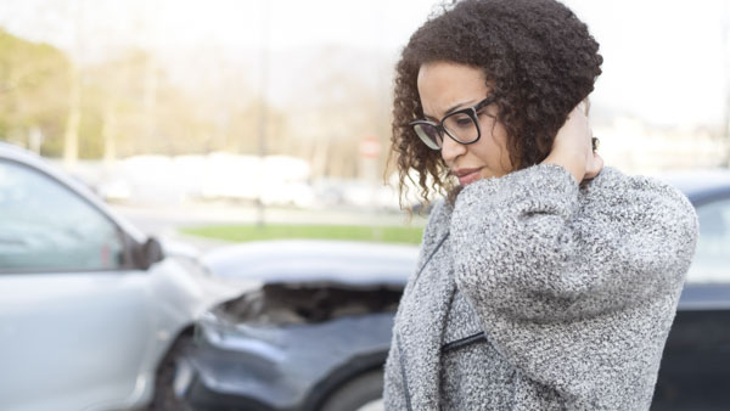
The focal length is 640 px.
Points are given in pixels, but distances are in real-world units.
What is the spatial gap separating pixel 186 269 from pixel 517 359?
2.93m

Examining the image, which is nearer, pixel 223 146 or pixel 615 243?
pixel 615 243

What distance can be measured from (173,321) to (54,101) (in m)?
24.3

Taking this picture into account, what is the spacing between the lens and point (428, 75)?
104 cm

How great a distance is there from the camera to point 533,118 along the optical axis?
953 millimetres

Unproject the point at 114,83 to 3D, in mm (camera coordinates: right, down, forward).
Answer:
(-11514, -5631, 29391)

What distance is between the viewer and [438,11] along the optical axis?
42.6 inches

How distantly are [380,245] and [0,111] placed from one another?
2239cm

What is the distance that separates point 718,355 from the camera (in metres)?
2.49

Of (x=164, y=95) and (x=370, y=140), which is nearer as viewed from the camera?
(x=370, y=140)

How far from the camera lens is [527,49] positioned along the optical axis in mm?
950

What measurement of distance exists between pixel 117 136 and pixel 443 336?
35084 millimetres

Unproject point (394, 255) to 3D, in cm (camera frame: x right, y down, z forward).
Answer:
(15, 25, 320)

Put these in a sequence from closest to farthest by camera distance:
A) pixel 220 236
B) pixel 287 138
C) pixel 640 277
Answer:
pixel 640 277 < pixel 220 236 < pixel 287 138

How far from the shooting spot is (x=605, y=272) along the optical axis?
866 mm

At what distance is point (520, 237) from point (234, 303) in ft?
7.83

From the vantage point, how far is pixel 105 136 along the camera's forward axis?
116 ft

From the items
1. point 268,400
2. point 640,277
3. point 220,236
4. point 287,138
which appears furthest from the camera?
point 287,138

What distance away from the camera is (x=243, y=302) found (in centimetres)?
306

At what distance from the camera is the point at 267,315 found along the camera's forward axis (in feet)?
9.23

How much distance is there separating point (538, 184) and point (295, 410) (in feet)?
5.91

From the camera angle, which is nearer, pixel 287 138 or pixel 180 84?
pixel 180 84

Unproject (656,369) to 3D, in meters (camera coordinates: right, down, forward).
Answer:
(0.47, 0.26, 1.03)
